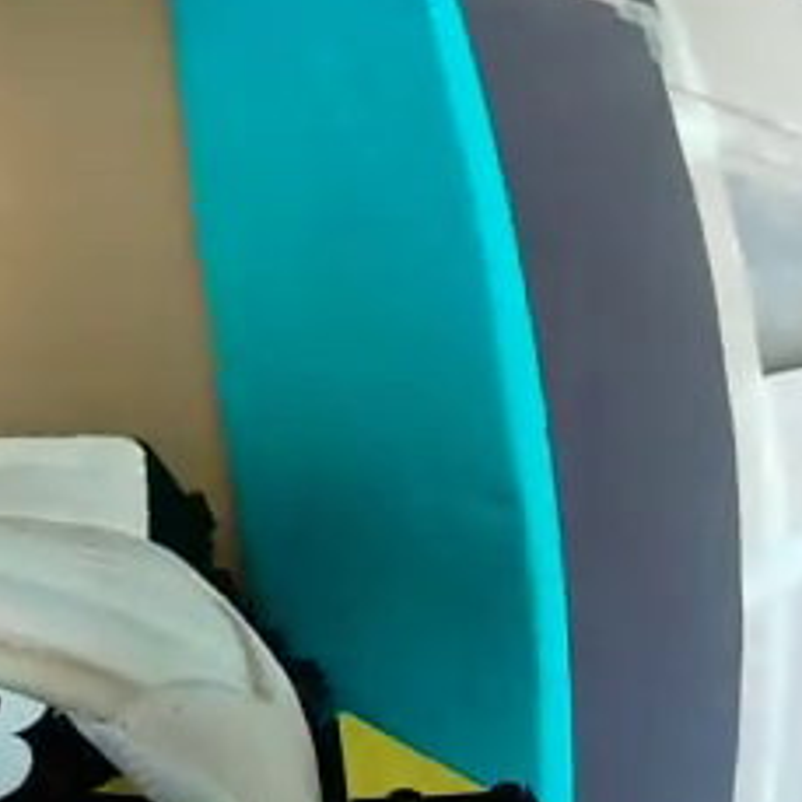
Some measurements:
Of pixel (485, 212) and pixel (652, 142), pixel (652, 142) is lower.
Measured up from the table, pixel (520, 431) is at 0.134 metres.
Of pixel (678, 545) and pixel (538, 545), pixel (538, 545) is higher.
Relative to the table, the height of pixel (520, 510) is 0.133 metres.
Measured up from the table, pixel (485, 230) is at 0.134 metres.
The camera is 0.229 metres above the table.
